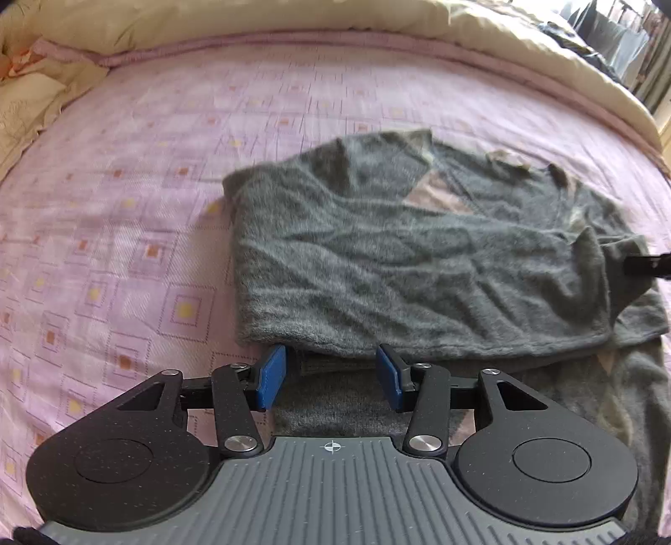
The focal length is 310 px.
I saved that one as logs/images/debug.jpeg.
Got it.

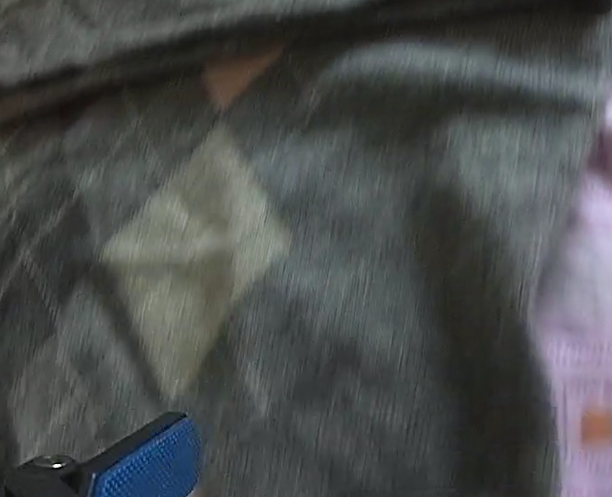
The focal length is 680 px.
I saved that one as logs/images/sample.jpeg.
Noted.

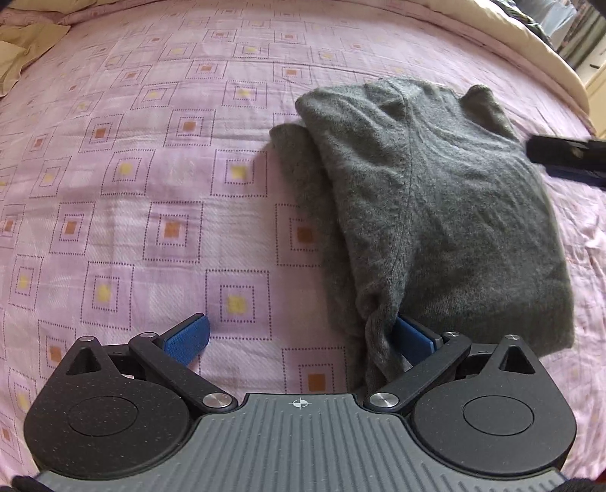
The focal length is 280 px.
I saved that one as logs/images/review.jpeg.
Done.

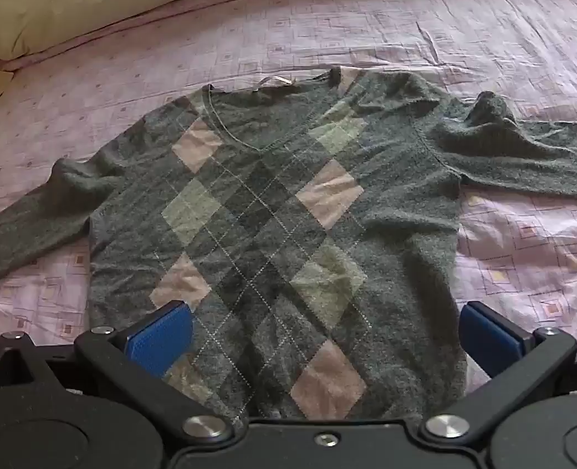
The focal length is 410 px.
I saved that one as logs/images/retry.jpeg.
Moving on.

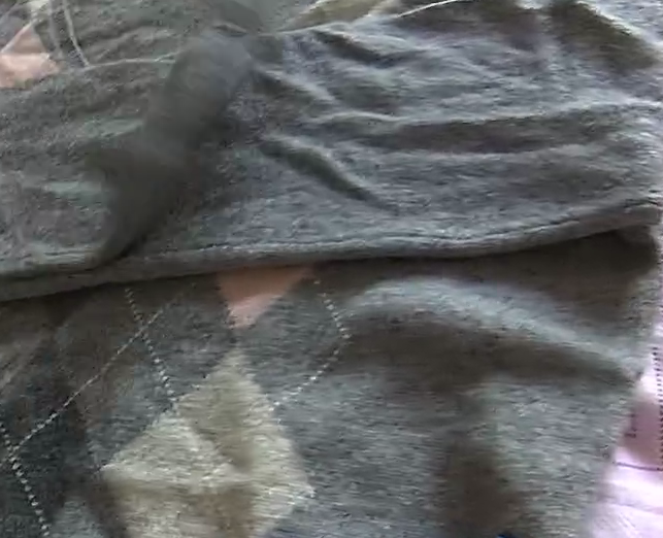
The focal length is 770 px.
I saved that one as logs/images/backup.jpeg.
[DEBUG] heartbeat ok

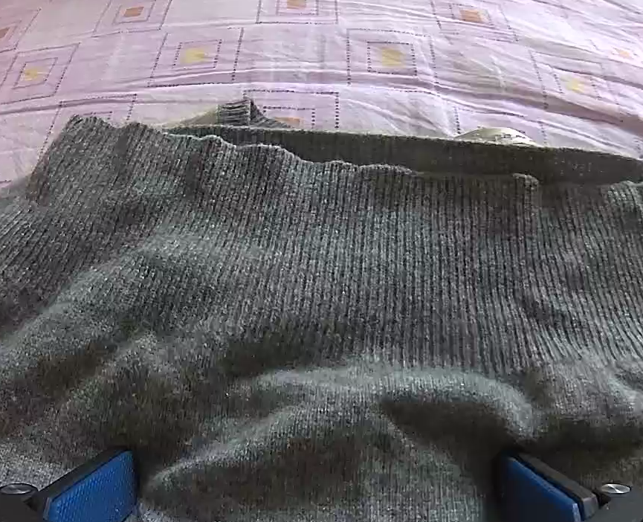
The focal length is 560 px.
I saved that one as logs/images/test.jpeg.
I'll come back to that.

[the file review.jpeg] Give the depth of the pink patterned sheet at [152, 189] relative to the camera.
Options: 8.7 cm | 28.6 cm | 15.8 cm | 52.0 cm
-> 15.8 cm
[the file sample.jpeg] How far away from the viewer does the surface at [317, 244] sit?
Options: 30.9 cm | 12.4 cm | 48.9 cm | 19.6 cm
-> 19.6 cm
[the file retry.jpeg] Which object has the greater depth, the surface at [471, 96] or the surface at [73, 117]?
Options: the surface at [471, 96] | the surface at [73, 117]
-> the surface at [73, 117]
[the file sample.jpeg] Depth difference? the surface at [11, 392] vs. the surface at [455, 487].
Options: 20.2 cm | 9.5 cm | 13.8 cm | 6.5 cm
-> 6.5 cm
